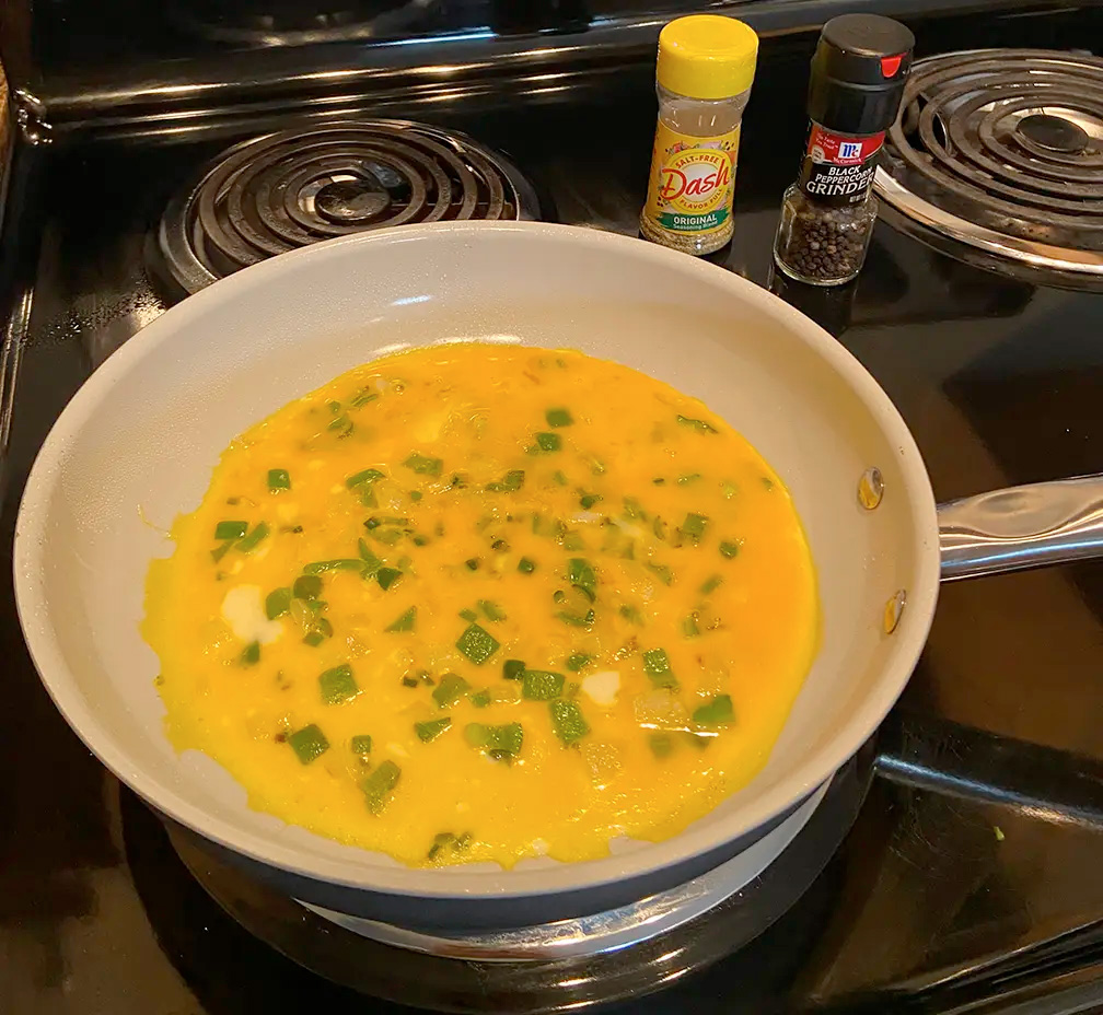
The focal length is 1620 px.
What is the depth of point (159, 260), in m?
0.72
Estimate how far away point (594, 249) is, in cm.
65.4
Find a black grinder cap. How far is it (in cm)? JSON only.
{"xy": [859, 73], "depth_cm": 67.6}
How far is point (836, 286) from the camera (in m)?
0.74
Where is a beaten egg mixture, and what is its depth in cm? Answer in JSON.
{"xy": [486, 607], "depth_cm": 58.7}
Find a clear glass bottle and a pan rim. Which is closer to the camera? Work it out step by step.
Clear glass bottle: at (842, 149), depth ≈ 70.3 cm
Pan rim: at (455, 876), depth ≈ 46.5 cm
Compare the depths: 46.5 < 70.3
Closer: pan rim
